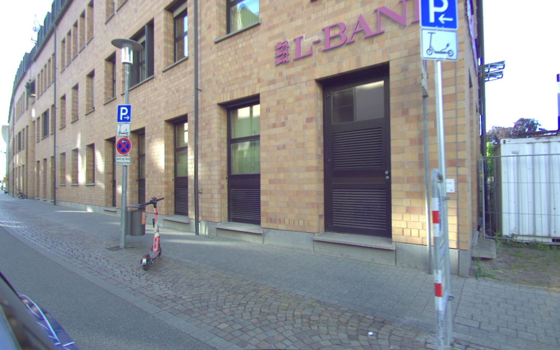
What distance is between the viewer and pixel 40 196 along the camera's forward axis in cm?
2455

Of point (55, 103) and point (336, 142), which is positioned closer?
point (336, 142)

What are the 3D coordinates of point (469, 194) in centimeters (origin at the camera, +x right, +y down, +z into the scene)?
(293, 31, 440)

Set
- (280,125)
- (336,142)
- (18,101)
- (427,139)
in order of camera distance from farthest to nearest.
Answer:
(18,101), (280,125), (336,142), (427,139)

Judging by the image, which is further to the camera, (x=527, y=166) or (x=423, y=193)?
(x=527, y=166)

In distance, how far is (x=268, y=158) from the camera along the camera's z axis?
6.75m

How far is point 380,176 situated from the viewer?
18.3 feet

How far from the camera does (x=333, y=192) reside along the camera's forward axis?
6.13m

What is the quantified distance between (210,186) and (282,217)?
8.22 ft

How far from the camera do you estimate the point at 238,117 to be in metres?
8.17

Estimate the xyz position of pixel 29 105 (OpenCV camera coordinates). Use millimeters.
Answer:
(-23734, -6400, 28090)

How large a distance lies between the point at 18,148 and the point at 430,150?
4347cm

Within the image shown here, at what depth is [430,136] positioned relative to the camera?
4.63 m

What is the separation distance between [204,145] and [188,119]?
1163 millimetres

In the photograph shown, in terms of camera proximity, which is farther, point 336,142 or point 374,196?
point 336,142

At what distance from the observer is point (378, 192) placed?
18.3 ft

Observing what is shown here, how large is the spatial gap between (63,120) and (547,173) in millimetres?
25100

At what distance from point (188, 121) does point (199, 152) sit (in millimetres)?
1758

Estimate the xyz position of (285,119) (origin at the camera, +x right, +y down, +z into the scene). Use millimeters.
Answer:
(208, -1182, 6457)

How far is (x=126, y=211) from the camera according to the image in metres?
11.9

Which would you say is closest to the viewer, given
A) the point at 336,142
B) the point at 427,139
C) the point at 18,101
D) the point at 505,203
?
the point at 427,139

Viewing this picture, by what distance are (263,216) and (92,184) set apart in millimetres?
13581

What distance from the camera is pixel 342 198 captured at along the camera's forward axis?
6.06 m
